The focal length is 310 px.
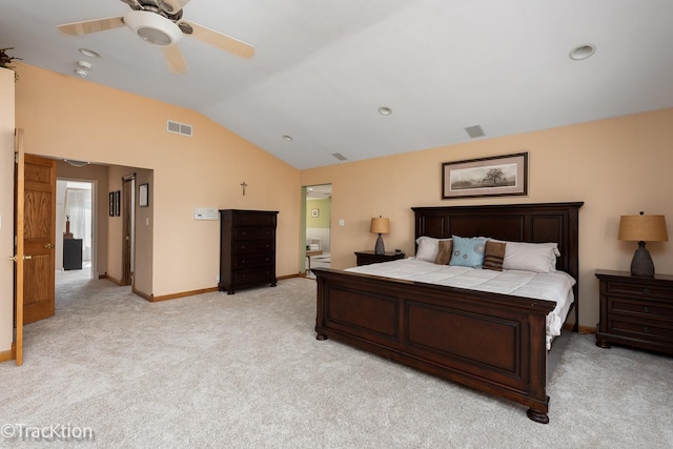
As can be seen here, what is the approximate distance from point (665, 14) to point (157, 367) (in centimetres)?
488

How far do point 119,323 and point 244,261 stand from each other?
2.04 m

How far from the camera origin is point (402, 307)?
8.67 feet

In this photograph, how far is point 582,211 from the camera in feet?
11.9

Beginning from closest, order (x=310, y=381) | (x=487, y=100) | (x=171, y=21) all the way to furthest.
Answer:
(x=171, y=21), (x=310, y=381), (x=487, y=100)

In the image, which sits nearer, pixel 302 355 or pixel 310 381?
pixel 310 381

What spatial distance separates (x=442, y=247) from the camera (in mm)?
4105

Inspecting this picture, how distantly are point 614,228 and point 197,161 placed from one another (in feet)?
19.3

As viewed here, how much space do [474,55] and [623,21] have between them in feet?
3.49

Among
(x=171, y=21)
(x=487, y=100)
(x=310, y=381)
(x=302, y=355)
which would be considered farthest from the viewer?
(x=487, y=100)

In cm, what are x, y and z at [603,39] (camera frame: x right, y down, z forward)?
(222, -154, 255)

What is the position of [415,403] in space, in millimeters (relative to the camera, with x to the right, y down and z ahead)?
(553, 1246, 2143)

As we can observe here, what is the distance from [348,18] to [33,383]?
12.8ft

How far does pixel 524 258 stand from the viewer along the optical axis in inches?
137

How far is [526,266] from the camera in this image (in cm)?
344

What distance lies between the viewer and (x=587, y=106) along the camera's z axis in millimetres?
3355

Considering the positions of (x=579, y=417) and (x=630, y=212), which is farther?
(x=630, y=212)

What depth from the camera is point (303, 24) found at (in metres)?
2.83

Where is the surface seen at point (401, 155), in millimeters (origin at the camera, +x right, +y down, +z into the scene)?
(1096, -1176, 5207)

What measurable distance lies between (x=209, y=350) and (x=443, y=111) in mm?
3822

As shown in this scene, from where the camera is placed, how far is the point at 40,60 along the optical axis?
11.6 feet

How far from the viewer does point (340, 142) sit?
5.29 metres

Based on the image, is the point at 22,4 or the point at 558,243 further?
the point at 558,243
